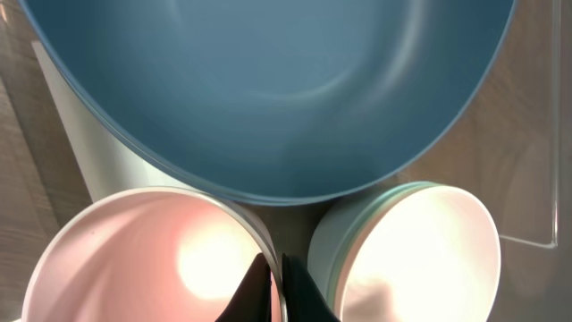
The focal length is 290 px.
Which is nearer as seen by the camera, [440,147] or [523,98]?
[440,147]

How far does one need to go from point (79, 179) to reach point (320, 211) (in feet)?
0.48

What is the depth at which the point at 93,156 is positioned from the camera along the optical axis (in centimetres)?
15.2

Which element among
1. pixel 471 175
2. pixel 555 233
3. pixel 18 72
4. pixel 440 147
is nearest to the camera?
pixel 18 72

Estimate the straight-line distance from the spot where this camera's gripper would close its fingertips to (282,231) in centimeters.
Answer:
10.5

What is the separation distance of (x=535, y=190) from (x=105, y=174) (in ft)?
1.34

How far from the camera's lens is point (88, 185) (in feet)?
0.50

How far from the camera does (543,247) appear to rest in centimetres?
33.6

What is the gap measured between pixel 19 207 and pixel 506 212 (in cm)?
39.9

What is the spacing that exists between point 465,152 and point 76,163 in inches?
11.77

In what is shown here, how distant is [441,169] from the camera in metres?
0.26

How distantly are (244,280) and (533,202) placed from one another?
37.8 cm

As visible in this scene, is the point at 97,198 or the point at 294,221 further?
the point at 294,221

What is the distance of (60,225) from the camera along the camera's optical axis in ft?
0.49

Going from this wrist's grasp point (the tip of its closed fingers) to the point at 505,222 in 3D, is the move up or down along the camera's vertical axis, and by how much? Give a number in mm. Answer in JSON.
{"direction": "down", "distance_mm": 31}

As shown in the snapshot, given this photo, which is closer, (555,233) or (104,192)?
(104,192)

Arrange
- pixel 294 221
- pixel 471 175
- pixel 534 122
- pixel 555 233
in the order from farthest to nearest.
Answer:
pixel 555 233 > pixel 534 122 > pixel 471 175 > pixel 294 221

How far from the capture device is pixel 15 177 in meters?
0.14

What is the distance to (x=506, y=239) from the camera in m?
0.31

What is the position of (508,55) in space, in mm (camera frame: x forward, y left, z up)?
(276, -216, 100)

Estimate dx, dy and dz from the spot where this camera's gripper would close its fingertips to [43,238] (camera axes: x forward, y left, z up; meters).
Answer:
(0.053, 0.123, -0.005)

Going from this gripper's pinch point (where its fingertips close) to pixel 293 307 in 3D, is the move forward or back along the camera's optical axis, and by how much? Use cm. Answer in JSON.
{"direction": "back", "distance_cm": 3.4}

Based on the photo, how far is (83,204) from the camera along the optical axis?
153mm

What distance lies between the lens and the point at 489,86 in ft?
0.89

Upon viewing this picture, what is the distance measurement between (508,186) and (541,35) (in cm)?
15.7

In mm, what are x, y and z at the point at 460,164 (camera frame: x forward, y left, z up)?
(265, -163, -4)

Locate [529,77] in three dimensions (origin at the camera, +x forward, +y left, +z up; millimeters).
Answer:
(292, -251, 84)
